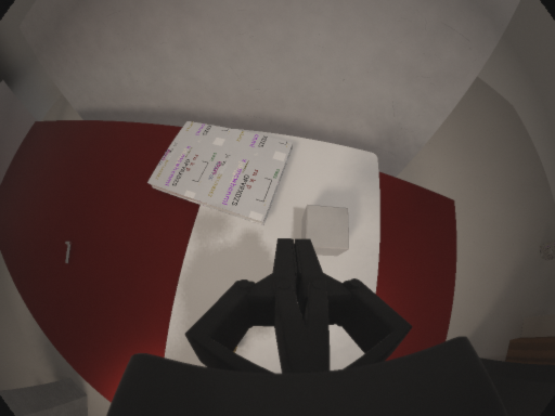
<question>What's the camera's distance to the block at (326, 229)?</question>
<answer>8.5 inches</answer>
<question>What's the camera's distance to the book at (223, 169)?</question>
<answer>11.0 inches</answer>
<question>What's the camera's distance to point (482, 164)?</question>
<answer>50.4 inches</answer>
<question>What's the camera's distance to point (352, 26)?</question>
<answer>10.1 inches</answer>
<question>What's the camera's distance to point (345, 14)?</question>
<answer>9.5 inches</answer>
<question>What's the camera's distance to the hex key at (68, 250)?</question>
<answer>9.4 inches</answer>
